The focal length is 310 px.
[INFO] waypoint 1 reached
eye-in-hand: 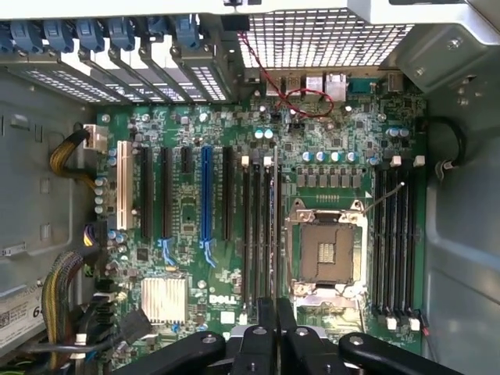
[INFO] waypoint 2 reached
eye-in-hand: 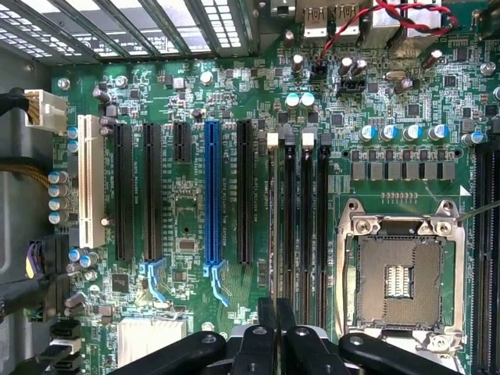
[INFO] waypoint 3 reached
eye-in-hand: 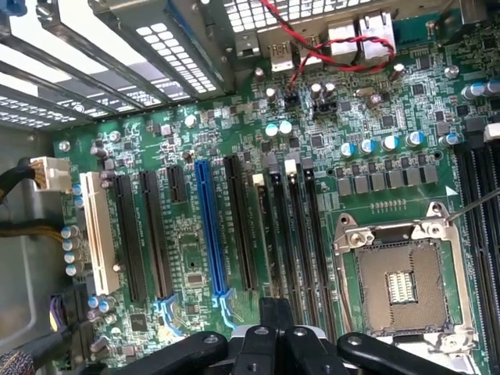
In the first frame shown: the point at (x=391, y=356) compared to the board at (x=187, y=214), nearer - the point at (x=391, y=356)
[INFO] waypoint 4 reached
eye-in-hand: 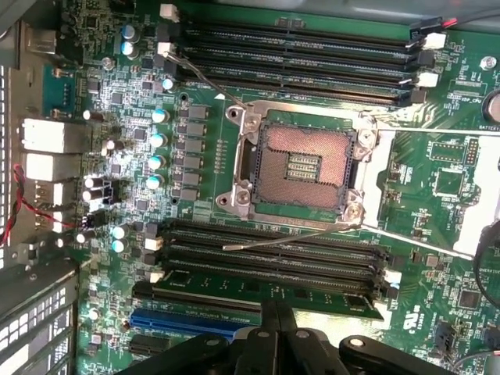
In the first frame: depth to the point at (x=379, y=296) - 293 millimeters
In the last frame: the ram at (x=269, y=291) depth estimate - 192 millimeters
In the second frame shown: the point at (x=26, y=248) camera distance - 199 millimeters
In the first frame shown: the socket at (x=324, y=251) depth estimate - 296 millimeters
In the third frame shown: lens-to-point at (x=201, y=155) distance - 216 millimeters
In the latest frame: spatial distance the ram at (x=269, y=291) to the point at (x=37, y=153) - 161 millimeters
